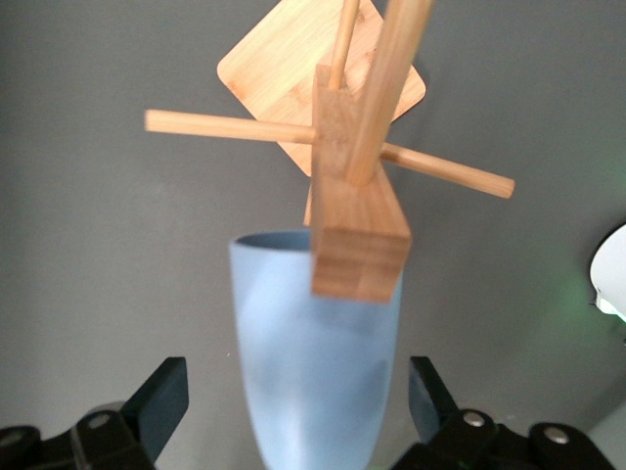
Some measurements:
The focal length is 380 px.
Q1. quick q: the surface at 334,275 under 4.5 cm from the cam? Yes or no?
A1. no

Q2. quick q: the surface at 157,16 under 75 cm from the cam? Yes or no?
A2. yes

Q3. quick q: the surface at 410,256 under 29 cm from the cam? Yes or no?
A3. no

Q4. quick q: the surface at 527,138 under 30 cm from the cam? Yes or no?
A4. no

Q5. quick q: the surface at 288,66 under 86 cm from the cam? Yes or no?
A5. yes

Q6. quick q: the surface at 427,65 under 100 cm from the cam? Yes or no?
A6. yes

